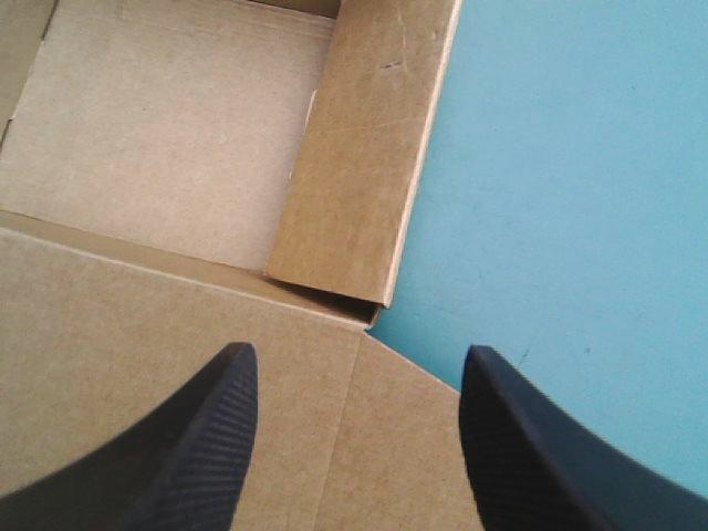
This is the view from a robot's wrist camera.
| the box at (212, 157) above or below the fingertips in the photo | above |
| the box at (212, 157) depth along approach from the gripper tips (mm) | 239 |
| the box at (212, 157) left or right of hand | left |
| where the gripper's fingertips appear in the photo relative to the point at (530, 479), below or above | above |
